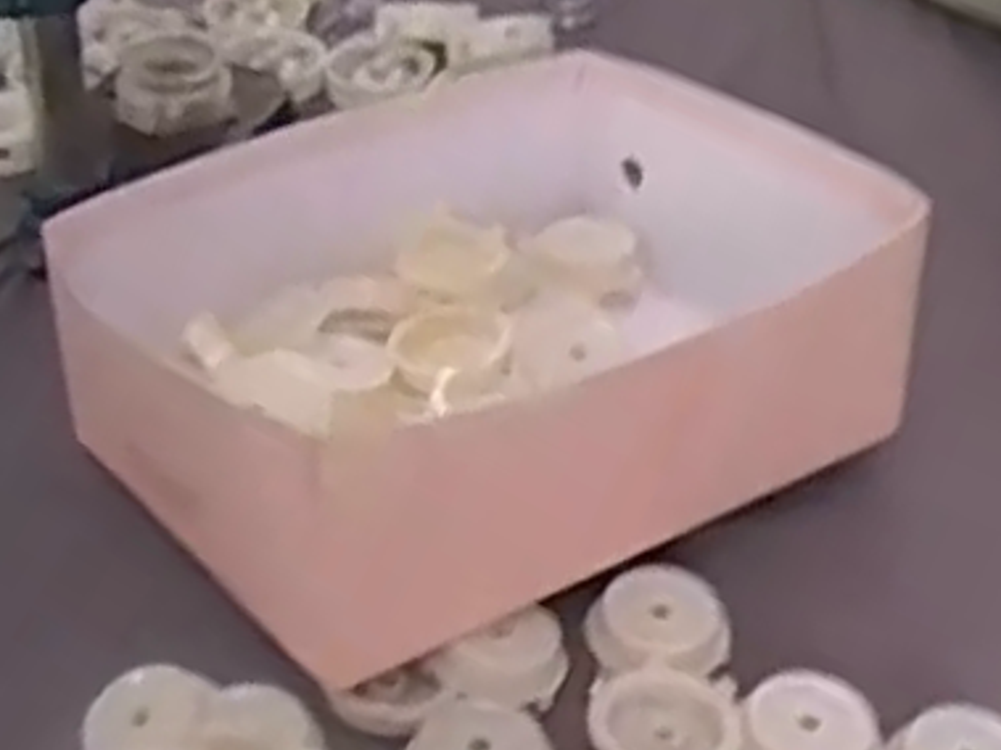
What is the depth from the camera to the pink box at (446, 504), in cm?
72.3
